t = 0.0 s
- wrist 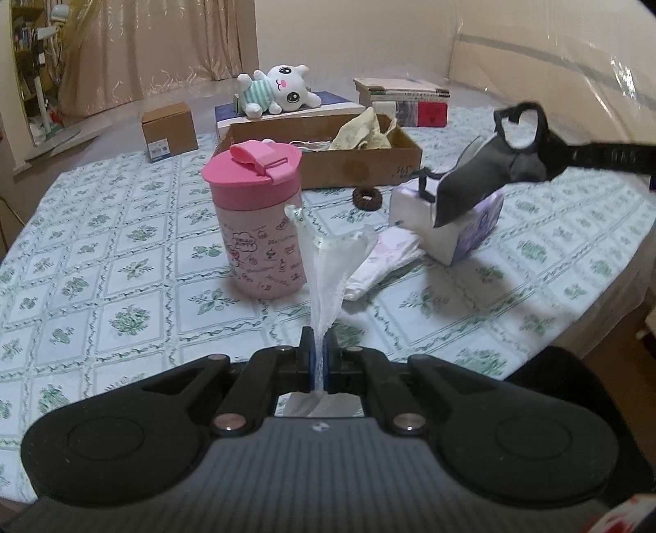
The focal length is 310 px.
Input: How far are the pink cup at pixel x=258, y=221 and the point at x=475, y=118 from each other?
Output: Roughly 92.2 centimeters
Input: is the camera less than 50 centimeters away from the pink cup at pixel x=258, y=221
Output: Yes
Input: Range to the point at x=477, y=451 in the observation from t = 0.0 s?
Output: Roughly 4.5 centimeters
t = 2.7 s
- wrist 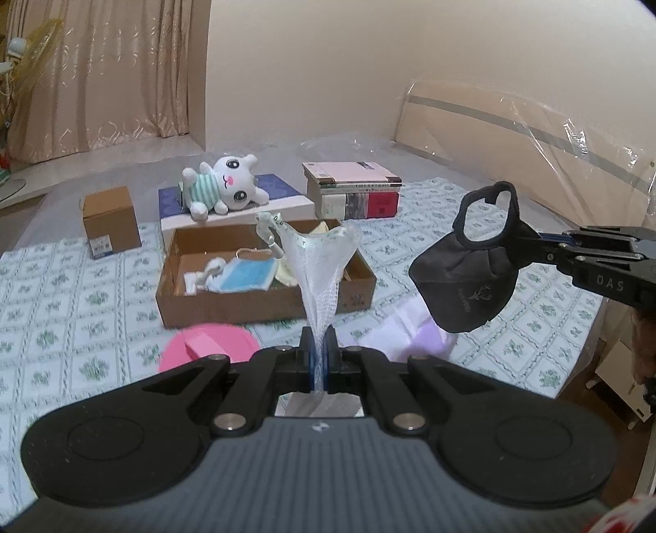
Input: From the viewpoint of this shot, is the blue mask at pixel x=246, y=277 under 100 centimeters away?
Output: Yes
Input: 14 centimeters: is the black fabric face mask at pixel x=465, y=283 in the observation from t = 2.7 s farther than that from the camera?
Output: Yes
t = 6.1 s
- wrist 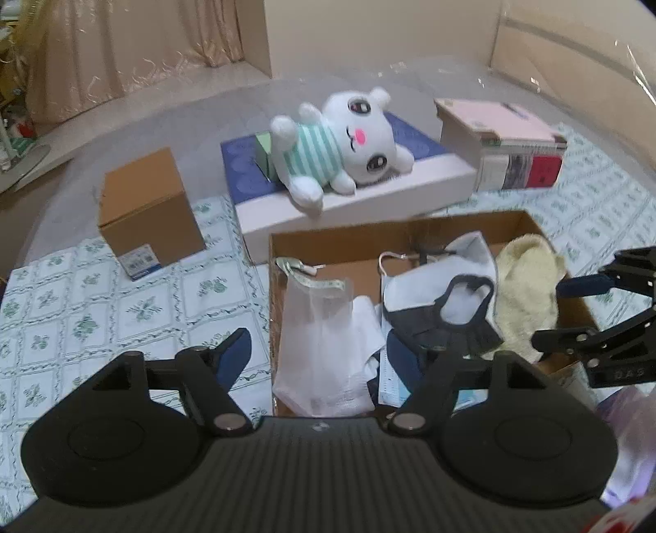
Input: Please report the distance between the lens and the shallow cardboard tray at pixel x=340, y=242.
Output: Roughly 34.1 centimeters
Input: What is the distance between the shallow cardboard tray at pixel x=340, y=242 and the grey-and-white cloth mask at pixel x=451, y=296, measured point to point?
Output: Roughly 13.6 centimeters
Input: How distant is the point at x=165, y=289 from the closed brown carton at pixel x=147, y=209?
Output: Roughly 10.5 centimeters
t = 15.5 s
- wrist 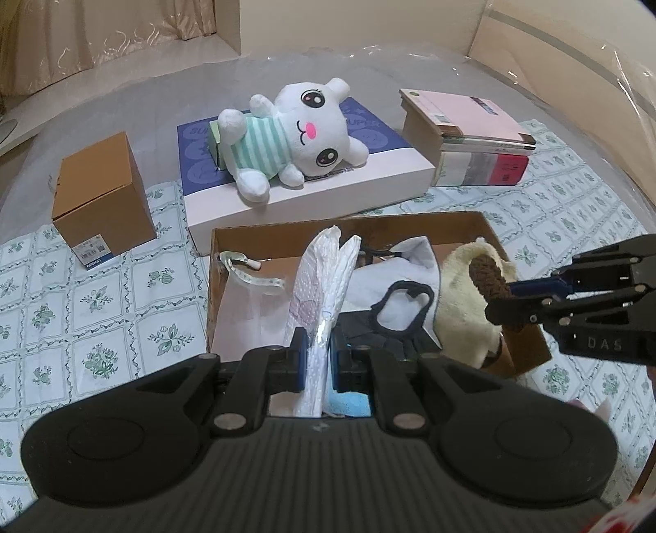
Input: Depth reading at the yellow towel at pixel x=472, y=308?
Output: Roughly 25.5 centimeters
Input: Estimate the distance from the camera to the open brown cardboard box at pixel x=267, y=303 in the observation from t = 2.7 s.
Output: Roughly 43.1 centimeters
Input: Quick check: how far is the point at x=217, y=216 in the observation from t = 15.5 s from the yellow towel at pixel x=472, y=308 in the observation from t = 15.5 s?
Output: Roughly 28.1 centimeters
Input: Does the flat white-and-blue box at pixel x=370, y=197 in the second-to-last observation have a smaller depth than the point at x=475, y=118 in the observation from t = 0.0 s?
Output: Yes
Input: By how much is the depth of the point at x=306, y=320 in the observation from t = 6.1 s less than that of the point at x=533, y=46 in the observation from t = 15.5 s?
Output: 61.1 centimeters
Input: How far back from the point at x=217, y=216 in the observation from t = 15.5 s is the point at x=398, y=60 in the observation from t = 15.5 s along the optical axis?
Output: Roughly 65.4 centimeters
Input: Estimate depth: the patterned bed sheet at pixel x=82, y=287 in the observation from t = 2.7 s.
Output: Roughly 45.3 centimeters
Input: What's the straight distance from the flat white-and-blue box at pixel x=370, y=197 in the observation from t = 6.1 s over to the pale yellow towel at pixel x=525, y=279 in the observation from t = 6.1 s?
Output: Roughly 20.7 centimeters
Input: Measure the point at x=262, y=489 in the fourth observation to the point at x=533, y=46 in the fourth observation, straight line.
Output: Roughly 165.8 centimeters
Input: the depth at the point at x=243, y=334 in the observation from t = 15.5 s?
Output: Roughly 25.9 centimeters
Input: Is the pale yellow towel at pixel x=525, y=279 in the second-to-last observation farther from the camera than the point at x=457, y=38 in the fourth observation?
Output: No
